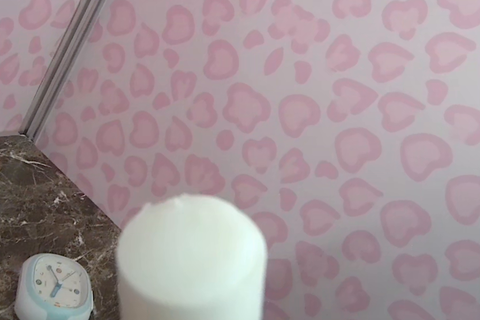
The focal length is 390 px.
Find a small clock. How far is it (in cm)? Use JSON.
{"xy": [54, 306], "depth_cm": 46.8}
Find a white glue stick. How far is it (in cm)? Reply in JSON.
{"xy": [192, 251], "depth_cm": 5.8}
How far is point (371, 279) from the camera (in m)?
0.639
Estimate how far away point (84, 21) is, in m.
0.801
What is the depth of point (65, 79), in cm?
85.0
